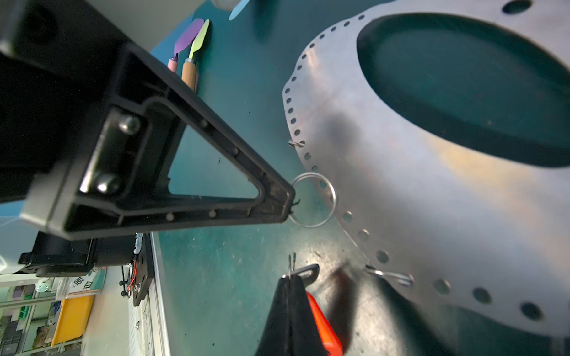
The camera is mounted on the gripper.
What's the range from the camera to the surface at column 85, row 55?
5.7 centimetres
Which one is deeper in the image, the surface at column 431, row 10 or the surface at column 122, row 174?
The surface at column 431, row 10
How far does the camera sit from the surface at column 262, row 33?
23.9 centimetres
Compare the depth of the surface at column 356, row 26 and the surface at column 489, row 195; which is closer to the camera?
The surface at column 489, row 195
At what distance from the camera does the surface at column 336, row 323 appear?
12.2 centimetres
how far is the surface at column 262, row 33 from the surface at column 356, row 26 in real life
13.8 centimetres
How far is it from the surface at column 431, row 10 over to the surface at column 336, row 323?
17.0 centimetres
